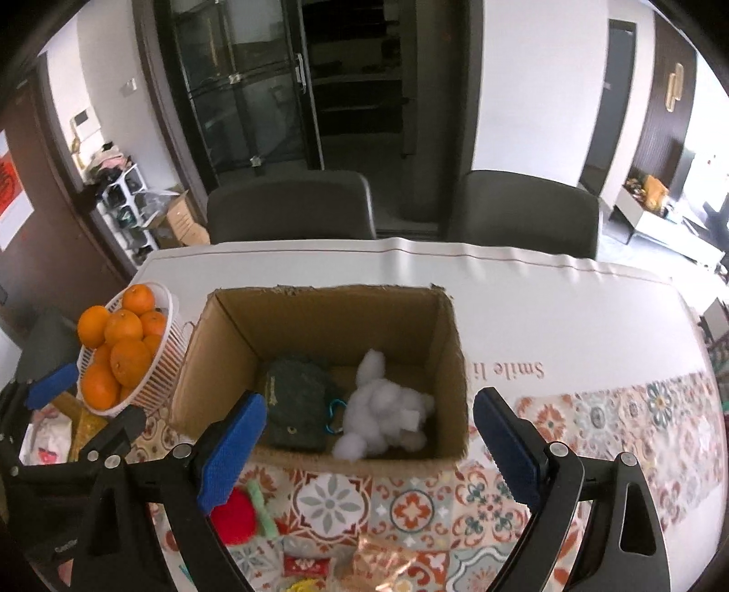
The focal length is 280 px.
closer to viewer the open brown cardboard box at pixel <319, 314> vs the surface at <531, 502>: The surface at <531, 502>.
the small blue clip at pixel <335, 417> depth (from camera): 31.3cm.
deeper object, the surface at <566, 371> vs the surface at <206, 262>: The surface at <206, 262>.
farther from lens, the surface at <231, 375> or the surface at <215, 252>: The surface at <215, 252>.
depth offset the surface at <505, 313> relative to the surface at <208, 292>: -7.0cm.
